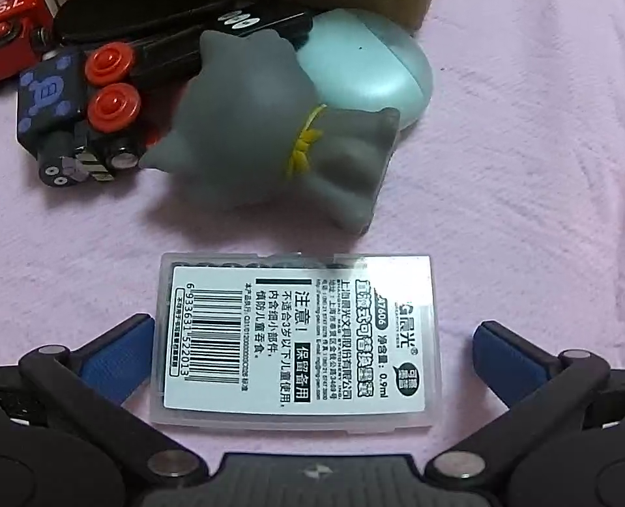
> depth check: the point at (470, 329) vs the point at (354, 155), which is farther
The point at (470, 329).
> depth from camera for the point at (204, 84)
0.136 m.
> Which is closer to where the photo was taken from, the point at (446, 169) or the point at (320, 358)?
The point at (320, 358).
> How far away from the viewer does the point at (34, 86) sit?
0.151 m.
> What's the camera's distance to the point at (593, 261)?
0.156 m.
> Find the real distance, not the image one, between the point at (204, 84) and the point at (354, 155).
0.051 m.
